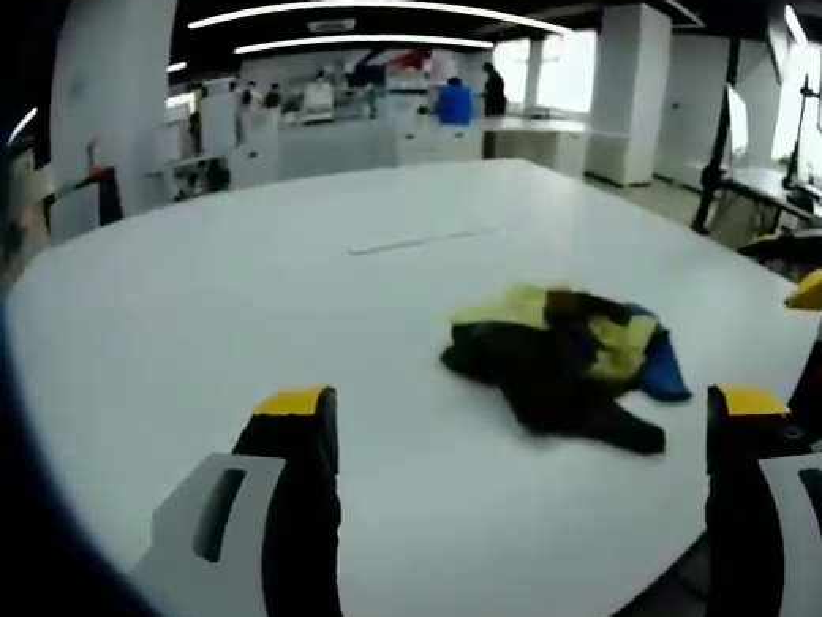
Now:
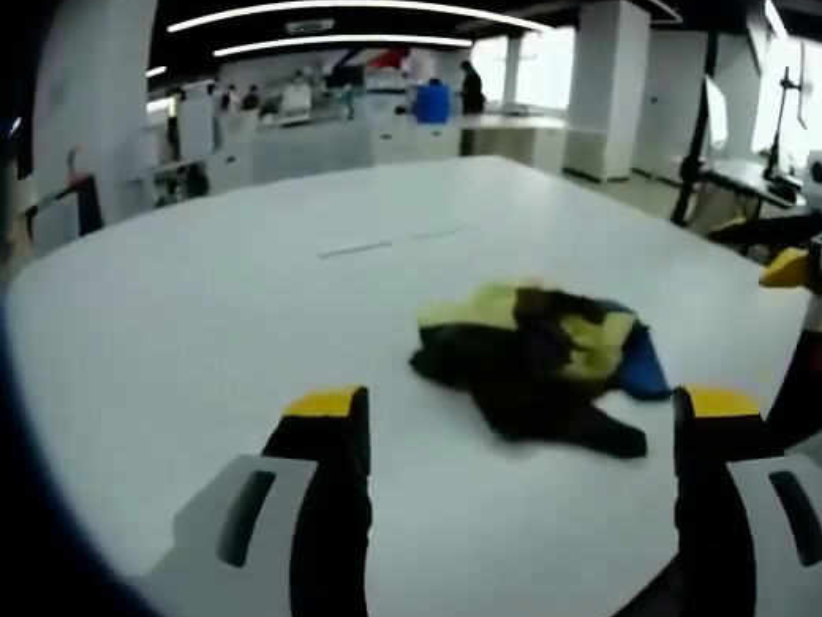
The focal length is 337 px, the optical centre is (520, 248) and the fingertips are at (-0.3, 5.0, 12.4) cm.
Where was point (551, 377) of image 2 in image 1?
[579, 376]
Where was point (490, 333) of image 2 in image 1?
[523, 331]
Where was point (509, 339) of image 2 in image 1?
[541, 338]
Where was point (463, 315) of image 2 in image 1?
[496, 314]
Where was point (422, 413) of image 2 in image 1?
[451, 407]
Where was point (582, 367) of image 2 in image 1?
[608, 367]
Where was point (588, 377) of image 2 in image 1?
[613, 376]
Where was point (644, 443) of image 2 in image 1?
[662, 440]
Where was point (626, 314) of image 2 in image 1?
[649, 317]
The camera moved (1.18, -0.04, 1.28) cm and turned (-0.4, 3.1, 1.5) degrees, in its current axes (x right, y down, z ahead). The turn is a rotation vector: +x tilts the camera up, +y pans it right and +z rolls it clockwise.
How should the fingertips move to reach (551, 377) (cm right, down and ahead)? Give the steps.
Same point in image 1: (579, 376)
Lens distortion: too large to triangulate
Depth ≈ 26.5 cm
Right of the camera ≈ 2.6 cm
Down from the camera ≈ 10.8 cm
Offset = (right, down, depth) - fingertips = (2.6, 10.8, 26.5) - (-0.3, 5.0, 12.4) = (2.9, 5.8, 14.1) cm
If I closed now, would that point be between the fingertips? no
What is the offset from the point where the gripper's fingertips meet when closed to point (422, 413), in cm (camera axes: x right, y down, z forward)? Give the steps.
Same point in image 1: (451, 407)
Lens distortion: too large to triangulate
Depth ≈ 25.6 cm
Right of the camera ≈ -8.4 cm
Down from the camera ≈ 14.2 cm
Offset = (right, down, depth) - fingertips = (-8.4, 14.2, 25.6) - (-0.3, 5.0, 12.4) = (-8.1, 9.2, 13.2) cm
If I closed now, would that point be between the fingertips? no
